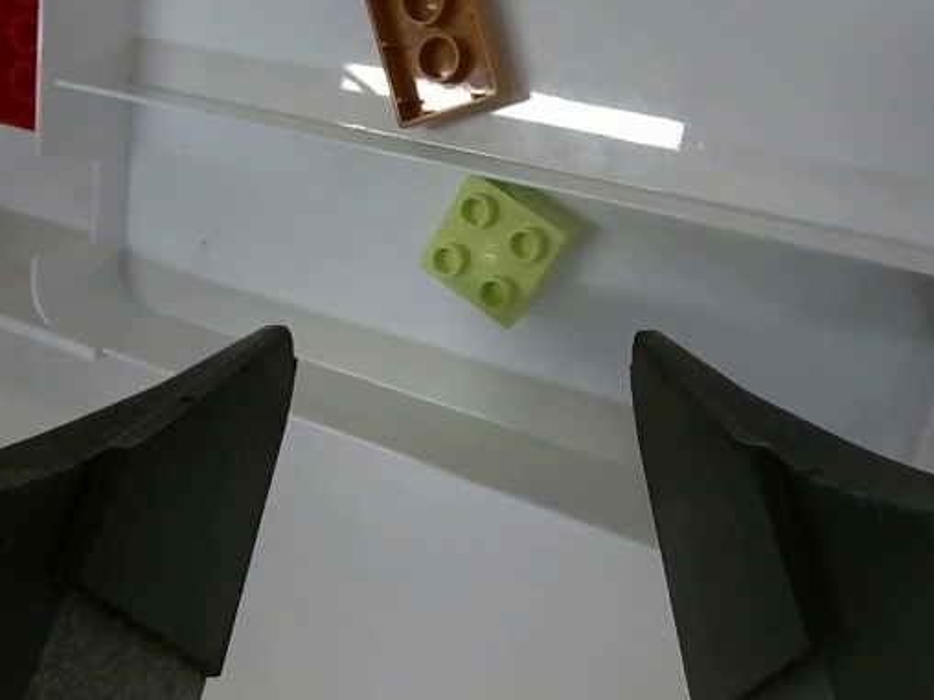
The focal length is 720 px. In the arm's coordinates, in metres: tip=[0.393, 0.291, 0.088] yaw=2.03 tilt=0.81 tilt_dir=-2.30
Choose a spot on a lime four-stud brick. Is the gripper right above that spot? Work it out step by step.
Lime four-stud brick: pixel (501, 245)
Spot straight below the gripper: (529, 304)
Gap right in the image ≈ -0.007 m
Gap up in the image ≈ 0.016 m
Image right, in the arm's axes = (cos(yaw), sin(yaw)) = (cos(2.03), sin(2.03)) = (-0.443, 0.896)
Image up, in the arm's axes = (-sin(yaw), cos(yaw)) = (-0.896, -0.443)
Move = gap right × image right + gap up × image up = -0.007 × (-0.443, 0.896) + 0.016 × (-0.896, -0.443) = (-0.011, -0.013) m
Target = tip + move = (0.393, 0.291) + (-0.011, -0.013) = (0.382, 0.278) m
Length of the move = √((-0.011)² + (-0.013)²) = 0.017 m
Lined up (within 0.02 m)? 0.017 < 0.02, so yes
